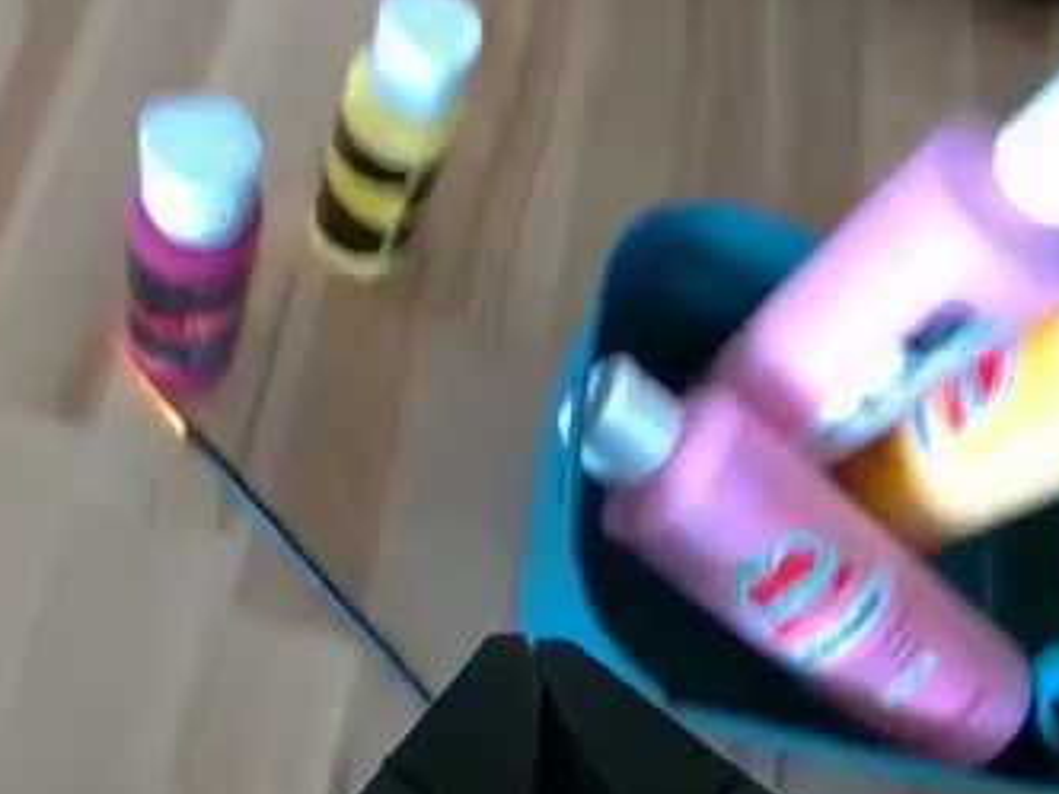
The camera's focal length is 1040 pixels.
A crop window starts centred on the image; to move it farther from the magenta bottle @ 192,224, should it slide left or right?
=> right
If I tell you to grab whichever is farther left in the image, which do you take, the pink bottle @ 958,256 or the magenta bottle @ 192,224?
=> the magenta bottle
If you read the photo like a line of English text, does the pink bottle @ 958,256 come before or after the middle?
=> after
